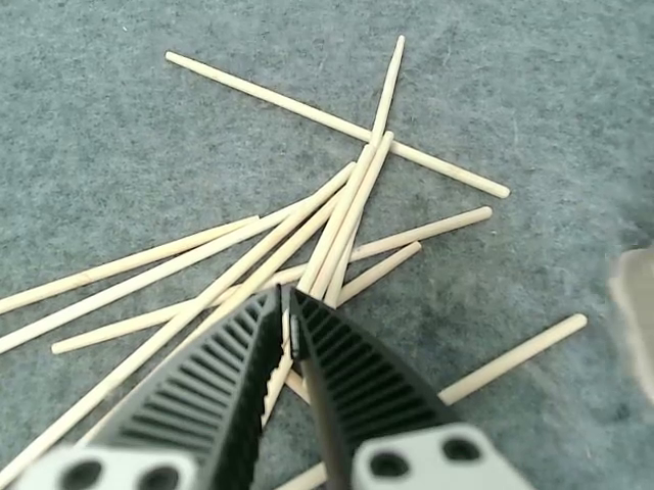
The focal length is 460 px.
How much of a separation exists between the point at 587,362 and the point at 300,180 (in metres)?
0.124

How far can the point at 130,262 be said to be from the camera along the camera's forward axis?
17.1cm

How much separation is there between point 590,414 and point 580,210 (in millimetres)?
77

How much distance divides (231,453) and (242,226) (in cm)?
10.5

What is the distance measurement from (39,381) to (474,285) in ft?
0.505

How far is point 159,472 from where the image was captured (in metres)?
0.071

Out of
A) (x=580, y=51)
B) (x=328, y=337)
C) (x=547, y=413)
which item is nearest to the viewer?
(x=328, y=337)

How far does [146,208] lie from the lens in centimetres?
18.5

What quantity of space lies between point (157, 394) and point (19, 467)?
90mm

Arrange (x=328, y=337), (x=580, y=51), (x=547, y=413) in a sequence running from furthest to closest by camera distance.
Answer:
(x=580, y=51), (x=547, y=413), (x=328, y=337)

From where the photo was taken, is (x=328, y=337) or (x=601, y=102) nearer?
(x=328, y=337)

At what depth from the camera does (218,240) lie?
0.563 feet

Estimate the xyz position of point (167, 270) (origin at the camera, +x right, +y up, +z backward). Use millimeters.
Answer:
(-54, -11, -167)

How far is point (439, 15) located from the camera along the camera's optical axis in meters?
0.246

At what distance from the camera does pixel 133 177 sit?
191 mm

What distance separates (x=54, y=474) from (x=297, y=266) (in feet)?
0.350

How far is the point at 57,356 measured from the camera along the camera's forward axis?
0.158 meters

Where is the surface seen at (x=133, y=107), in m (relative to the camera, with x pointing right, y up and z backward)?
(-0.081, 0.059, -0.205)

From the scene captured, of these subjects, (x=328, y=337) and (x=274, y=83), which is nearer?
(x=328, y=337)

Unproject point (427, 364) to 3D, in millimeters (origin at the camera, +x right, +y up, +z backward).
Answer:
(38, -43, -160)

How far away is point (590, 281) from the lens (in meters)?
0.176

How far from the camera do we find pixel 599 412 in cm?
15.9
